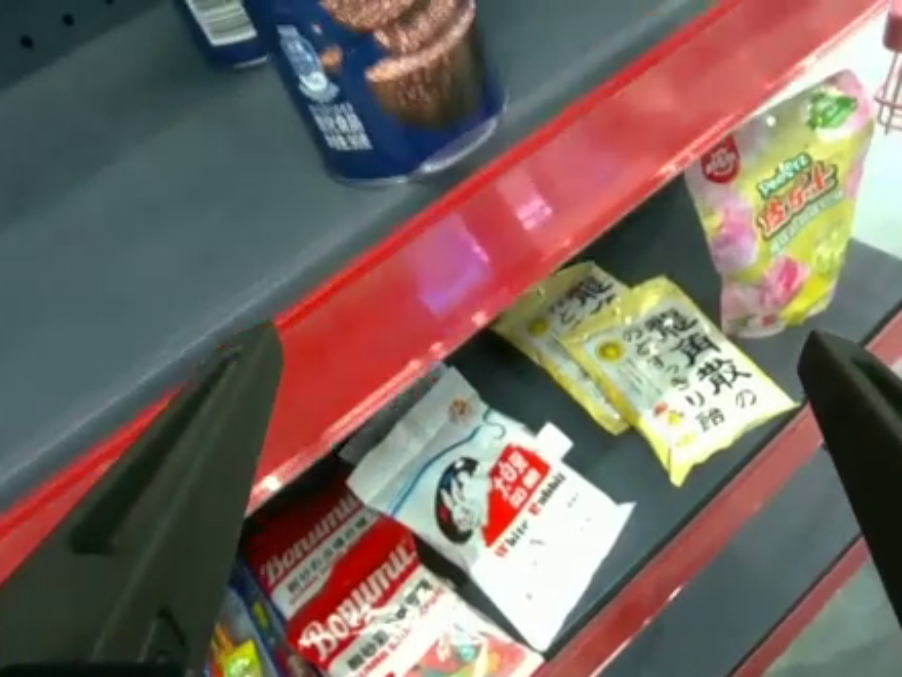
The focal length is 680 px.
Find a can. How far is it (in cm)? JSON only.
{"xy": [380, 60], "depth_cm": 18.0}
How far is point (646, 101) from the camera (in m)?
0.229
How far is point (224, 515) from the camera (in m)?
0.101
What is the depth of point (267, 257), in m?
0.207
